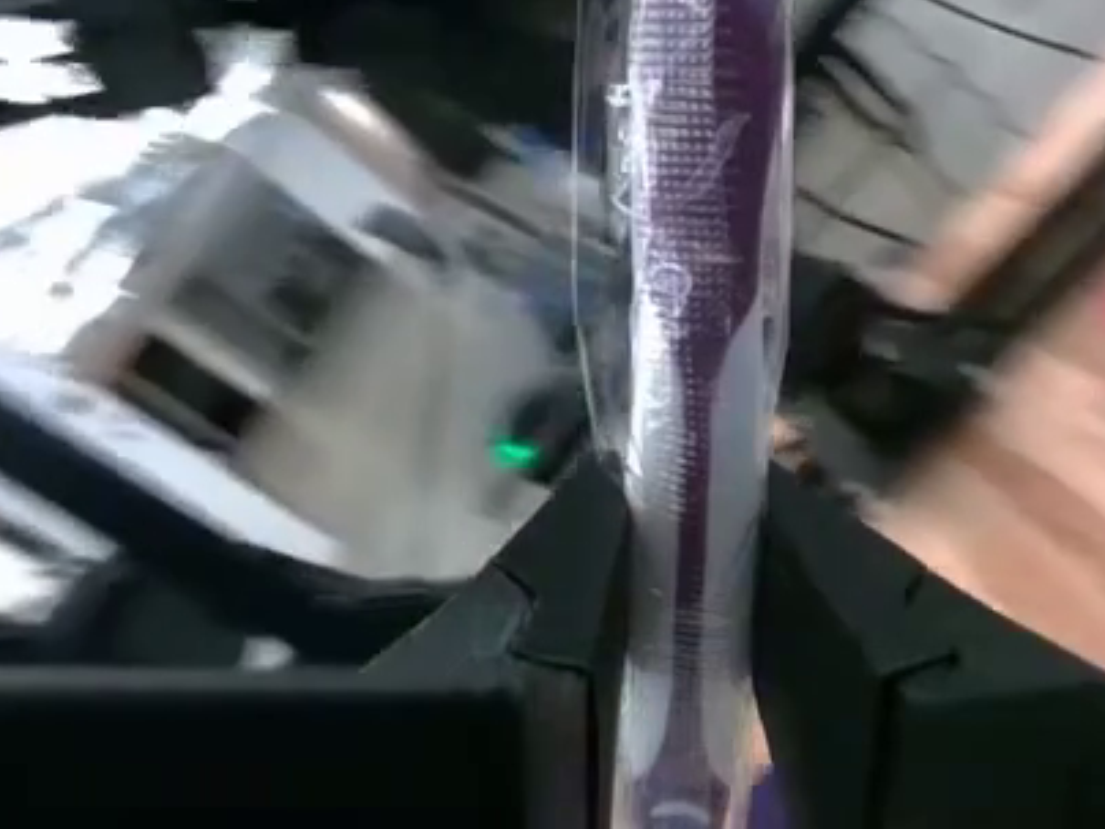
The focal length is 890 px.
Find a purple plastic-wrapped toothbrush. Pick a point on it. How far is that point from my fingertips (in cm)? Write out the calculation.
Where the fingertips would meet: at (685, 491), depth ≈ 10.9 cm
Purple plastic-wrapped toothbrush: at (704, 58), depth ≈ 8.5 cm
Ahead = object depth - fingertip depth = 8.5 - 10.9 = -2.4 cm
Right of the fingertips ≈ -0.1 cm
Down from the fingertips ≈ -4.5 cm
Distance = √(ahead² + right² + down²) = √((-2.4)² + (-0.1)² + (-4.5)²) = 5.1 cm
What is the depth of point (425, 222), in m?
4.879
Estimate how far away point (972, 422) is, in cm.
57.5
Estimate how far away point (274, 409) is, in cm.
472.2
